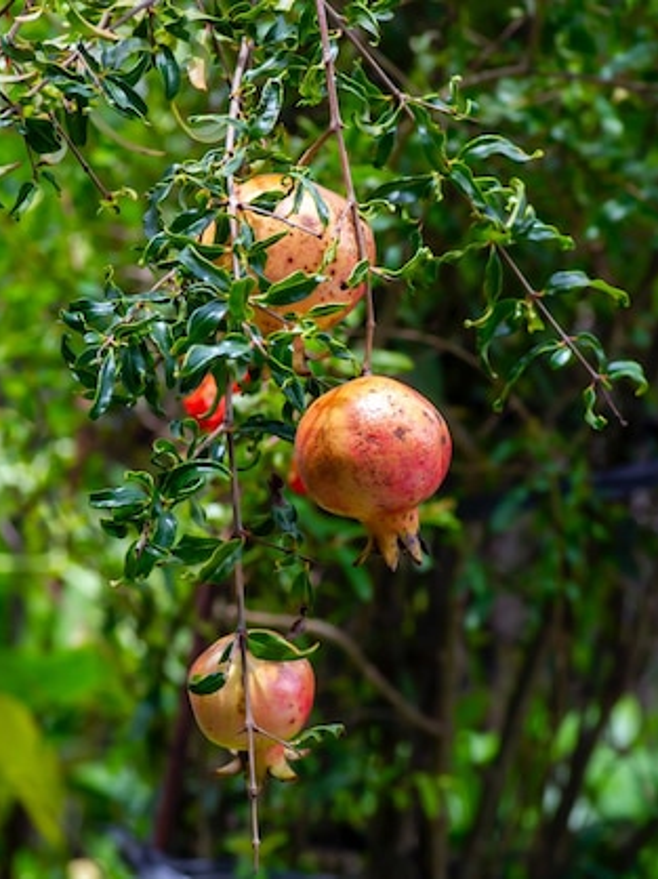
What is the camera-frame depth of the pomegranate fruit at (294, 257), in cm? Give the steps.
Edges: (273, 173), (273, 332)
True span across the view ≈ 7.7 cm
Span in pixels = 332 − 173 = 159 px
Focal length ≈ 3120 px
Depth = focal length × true span / span in pixels = 3120 × 7.7 / 159 = 151.1 cm
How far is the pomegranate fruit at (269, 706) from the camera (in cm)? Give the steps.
Edges: (233, 633), (233, 774)
True span across the view ≈ 6.7 cm
Span in pixels = 774 − 633 = 141 px
Depth = focal length × true span / span in pixels = 3120 × 6.7 / 141 = 148.3 cm
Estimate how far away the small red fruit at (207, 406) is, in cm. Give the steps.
Edges: (188, 392), (221, 425)
True span across the view ≈ 2.4 cm
Span in pixels = √((221 − 188)² + (425 − 392)²) = 47 px
Depth = focal length × true span / span in pixels = 3120 × 2.4 / 47 = 159.3 cm
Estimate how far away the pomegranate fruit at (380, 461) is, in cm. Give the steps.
Edges: (391, 378), (392, 570)
True span across the view ≈ 9.0 cm
Span in pixels = √((392 − 391)² + (570 − 378)²) = 192 px
Depth = focal length × true span / span in pixels = 3120 × 9.0 / 192 = 146.2 cm
